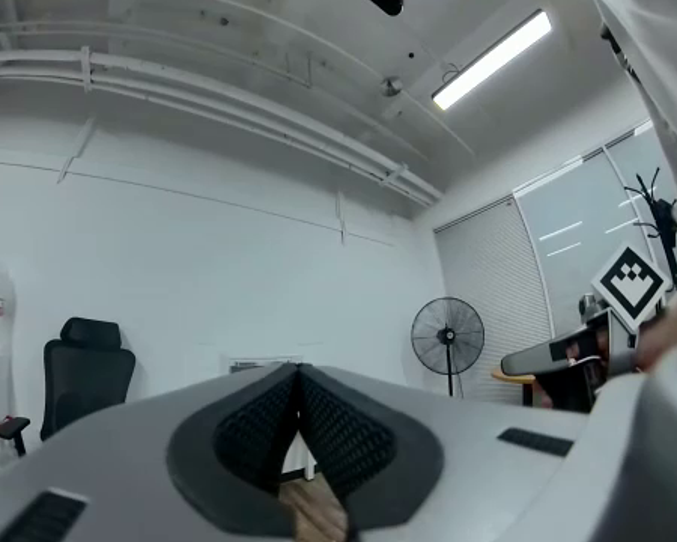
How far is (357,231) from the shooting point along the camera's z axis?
2489mm

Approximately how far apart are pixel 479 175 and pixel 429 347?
2.118 metres

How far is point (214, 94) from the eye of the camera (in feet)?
4.053

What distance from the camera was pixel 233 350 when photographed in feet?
4.541

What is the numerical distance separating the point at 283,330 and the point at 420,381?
181.1 cm

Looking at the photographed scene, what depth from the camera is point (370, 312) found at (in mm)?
2277

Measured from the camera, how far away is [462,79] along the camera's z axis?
142.5cm

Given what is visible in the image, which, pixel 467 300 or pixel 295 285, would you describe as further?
pixel 467 300

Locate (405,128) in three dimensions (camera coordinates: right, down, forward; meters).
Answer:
(0.999, -1.946, 2.841)

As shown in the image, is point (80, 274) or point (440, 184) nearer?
point (80, 274)

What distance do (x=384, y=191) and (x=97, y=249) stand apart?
3.224m

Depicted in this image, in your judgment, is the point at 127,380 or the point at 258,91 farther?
the point at 258,91

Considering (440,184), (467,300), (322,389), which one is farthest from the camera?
(440,184)

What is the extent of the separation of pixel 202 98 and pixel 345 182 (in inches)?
70.83

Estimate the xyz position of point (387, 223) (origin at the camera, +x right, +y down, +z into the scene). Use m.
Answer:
(0.637, -0.601, 2.905)

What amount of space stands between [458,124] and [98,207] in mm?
4062

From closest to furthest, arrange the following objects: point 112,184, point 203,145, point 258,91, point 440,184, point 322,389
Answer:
1. point 322,389
2. point 112,184
3. point 203,145
4. point 258,91
5. point 440,184

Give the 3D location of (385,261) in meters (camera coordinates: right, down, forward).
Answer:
(0.549, -0.110, 2.647)

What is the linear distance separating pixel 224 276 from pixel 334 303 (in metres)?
0.977

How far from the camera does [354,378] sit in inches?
4.04

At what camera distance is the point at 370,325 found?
2235 millimetres

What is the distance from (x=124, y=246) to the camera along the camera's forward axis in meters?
1.050

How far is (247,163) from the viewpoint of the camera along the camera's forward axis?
1.846 metres
